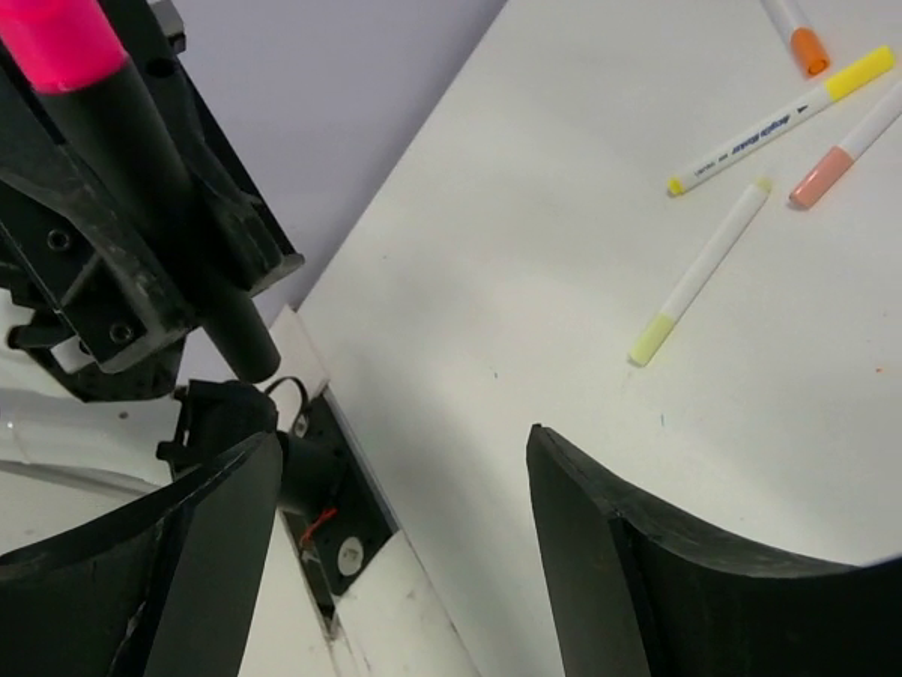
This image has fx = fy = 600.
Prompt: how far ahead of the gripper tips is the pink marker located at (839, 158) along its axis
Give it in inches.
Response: 7.4

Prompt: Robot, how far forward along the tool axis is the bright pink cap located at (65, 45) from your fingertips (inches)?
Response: 0.7

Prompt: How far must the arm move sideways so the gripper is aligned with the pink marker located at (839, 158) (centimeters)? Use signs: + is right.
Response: 21.7

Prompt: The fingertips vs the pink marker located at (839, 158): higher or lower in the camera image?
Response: lower

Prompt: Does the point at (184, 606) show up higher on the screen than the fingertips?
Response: no

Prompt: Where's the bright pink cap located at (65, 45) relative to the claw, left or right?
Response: left

